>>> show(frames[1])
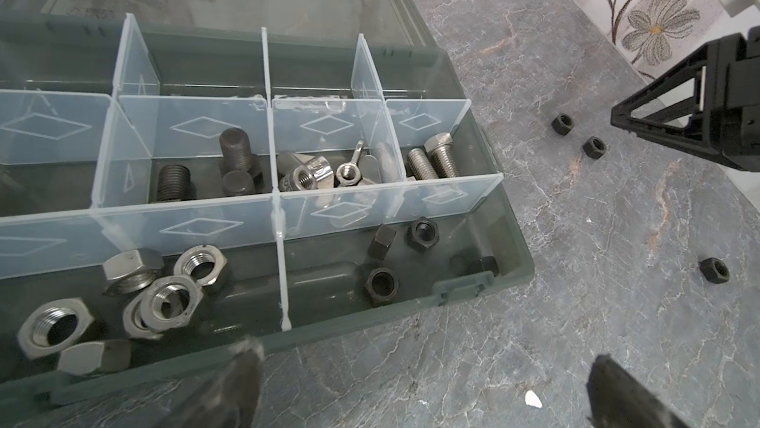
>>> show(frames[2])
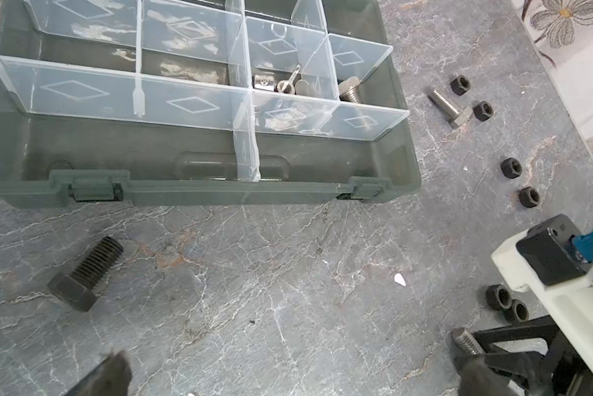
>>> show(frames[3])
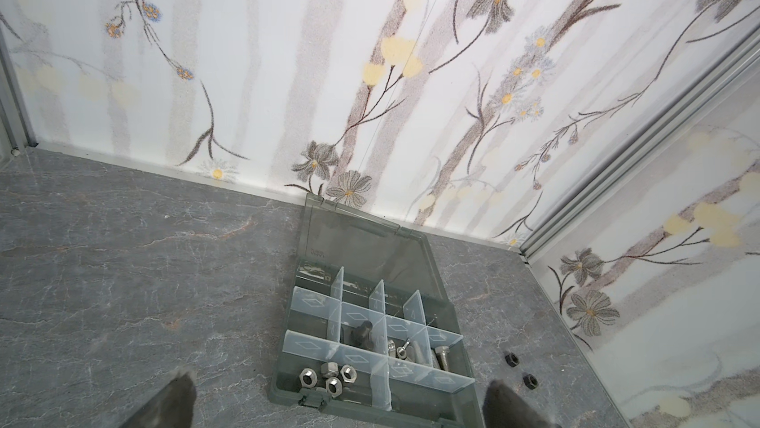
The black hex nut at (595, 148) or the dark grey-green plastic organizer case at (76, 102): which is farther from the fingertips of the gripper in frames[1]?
black hex nut
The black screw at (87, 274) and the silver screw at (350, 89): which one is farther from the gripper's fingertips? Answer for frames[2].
silver screw
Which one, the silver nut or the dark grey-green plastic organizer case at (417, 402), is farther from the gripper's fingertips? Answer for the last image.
dark grey-green plastic organizer case
